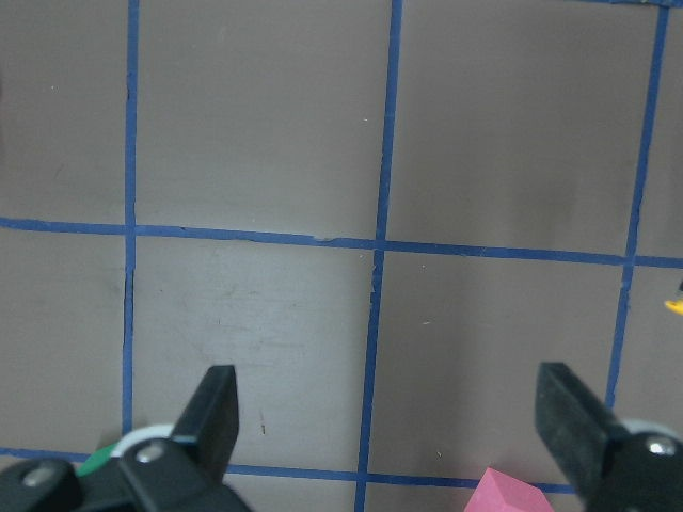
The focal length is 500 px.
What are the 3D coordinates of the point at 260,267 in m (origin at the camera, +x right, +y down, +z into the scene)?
(-0.086, 0.013, 0.480)

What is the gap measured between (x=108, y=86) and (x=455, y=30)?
323mm

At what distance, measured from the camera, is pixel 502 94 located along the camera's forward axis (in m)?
0.459

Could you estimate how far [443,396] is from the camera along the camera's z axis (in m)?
0.494

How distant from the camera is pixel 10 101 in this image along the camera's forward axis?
46.4cm

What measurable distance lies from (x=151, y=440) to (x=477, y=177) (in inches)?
16.30

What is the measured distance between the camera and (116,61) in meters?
0.459

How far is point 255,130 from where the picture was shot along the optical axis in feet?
1.526

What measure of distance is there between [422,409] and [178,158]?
0.338 m

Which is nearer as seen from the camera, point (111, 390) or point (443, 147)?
point (443, 147)

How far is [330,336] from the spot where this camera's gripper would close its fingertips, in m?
0.333

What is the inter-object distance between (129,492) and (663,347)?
1.732 ft

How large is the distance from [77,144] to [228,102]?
0.149 metres

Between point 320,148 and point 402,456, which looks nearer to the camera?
point 320,148

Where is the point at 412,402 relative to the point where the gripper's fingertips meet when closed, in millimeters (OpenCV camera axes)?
(50, 109, 336)

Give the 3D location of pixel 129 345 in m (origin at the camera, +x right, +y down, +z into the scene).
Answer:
(-0.217, 0.090, 0.491)

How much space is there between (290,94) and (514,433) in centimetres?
39.5

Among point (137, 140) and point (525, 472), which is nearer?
point (137, 140)

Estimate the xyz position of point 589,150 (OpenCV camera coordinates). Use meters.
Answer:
(0.223, -0.096, 0.464)

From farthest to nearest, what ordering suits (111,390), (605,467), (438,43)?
1. (111,390)
2. (438,43)
3. (605,467)

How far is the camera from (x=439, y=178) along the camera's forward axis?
18.46 inches

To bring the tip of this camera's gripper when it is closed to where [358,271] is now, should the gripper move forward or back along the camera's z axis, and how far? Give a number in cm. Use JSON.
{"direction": "forward", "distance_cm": 32.1}

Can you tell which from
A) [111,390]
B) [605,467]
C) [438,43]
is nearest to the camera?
[605,467]

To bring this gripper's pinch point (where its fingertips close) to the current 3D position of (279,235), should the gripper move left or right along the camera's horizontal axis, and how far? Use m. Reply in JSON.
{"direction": "left", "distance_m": 0.079}

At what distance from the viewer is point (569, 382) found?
5.02 inches

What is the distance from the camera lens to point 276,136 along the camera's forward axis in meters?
0.465

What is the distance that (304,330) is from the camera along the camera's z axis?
0.487 metres
